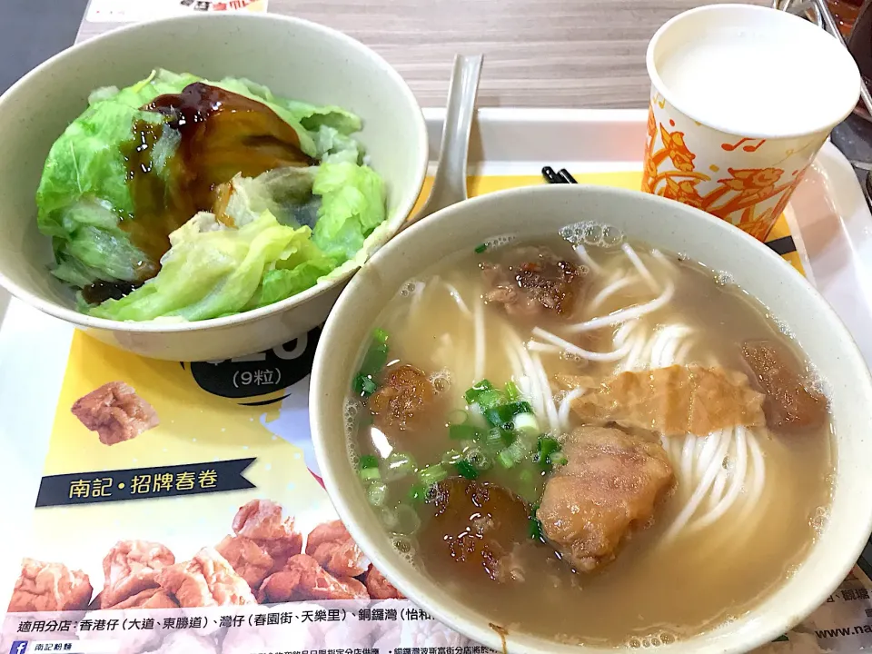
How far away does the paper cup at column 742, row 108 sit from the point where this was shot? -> 33.3 centimeters.
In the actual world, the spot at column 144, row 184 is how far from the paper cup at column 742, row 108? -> approx 22.4 centimeters
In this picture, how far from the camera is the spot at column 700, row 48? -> About 35.1 centimeters.
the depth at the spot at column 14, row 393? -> 34.0 centimeters or so.
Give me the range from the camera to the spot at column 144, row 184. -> The depth is 34.1 centimeters.
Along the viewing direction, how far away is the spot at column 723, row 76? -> The depth is 34.1 centimeters.
